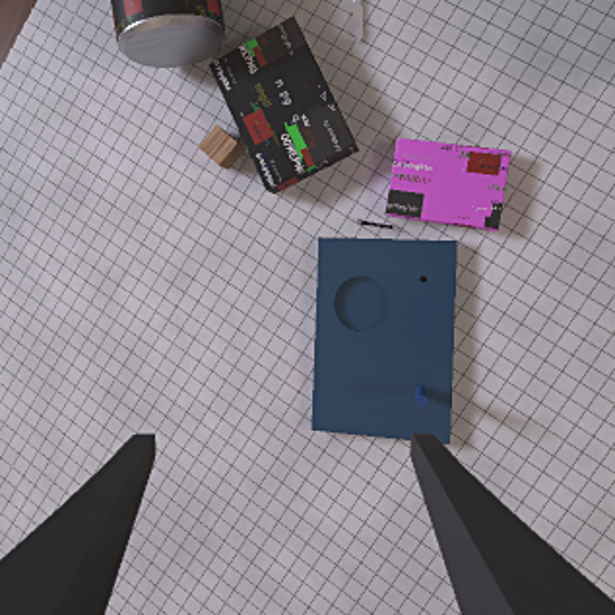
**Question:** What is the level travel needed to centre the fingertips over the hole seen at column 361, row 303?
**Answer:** 0.021 m

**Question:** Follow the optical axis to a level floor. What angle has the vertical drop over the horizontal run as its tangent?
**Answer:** 78°

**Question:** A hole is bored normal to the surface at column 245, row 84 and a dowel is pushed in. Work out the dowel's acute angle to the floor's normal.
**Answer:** 0°

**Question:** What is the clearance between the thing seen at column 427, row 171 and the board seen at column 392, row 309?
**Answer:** 0.010 m

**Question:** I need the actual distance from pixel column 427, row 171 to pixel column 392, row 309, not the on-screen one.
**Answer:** 0.094 m

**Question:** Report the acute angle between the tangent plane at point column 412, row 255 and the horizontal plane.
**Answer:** 0°

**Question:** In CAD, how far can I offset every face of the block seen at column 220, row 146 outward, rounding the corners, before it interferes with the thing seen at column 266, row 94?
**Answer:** 0.005 m

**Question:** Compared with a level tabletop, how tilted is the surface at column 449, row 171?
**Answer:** 0°

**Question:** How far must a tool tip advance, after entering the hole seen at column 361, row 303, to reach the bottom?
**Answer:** 0.004 m

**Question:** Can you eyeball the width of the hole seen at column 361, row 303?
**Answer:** 0.037 m

